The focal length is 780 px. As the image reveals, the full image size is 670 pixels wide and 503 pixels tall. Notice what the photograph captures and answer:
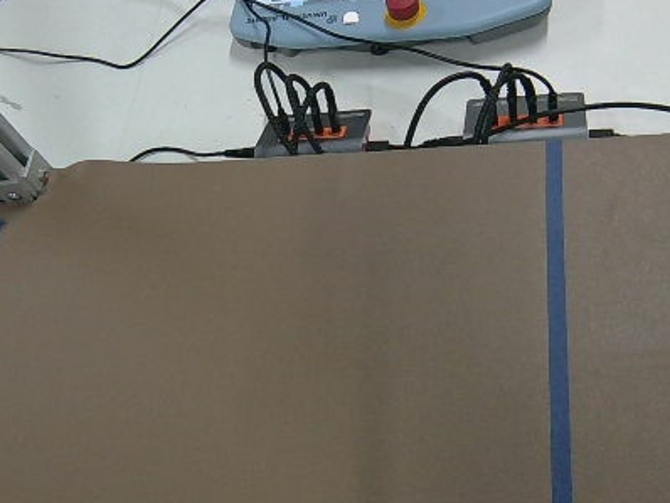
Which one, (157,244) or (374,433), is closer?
(374,433)

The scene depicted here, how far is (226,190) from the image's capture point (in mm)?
547

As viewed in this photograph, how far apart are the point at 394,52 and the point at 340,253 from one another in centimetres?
28.7

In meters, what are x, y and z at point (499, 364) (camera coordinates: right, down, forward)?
(0.093, 0.064, 0.442)

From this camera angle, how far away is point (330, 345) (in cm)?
47.1

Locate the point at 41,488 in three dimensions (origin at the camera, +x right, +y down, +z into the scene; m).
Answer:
(-0.178, 0.144, 0.467)

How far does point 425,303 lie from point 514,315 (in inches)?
2.08

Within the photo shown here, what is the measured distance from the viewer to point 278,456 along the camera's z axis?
0.444 metres

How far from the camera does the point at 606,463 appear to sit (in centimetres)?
40.4

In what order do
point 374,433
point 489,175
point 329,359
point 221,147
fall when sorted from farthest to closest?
point 221,147 → point 489,175 → point 329,359 → point 374,433

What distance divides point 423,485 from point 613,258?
0.173 metres

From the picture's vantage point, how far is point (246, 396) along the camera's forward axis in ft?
1.532

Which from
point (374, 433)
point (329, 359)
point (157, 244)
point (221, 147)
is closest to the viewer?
point (374, 433)

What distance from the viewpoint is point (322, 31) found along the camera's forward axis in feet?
2.294

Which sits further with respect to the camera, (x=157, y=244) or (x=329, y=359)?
(x=157, y=244)

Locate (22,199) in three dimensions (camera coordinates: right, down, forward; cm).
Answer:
(-23.4, -3.9, 57.8)

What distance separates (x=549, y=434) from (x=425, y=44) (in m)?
0.409

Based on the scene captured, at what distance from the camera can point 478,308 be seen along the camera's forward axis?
0.461 meters

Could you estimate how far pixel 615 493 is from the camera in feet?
1.297

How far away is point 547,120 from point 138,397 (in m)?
0.365

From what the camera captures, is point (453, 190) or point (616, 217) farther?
point (453, 190)

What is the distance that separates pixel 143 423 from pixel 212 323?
0.074m

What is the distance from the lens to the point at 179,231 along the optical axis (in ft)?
1.767
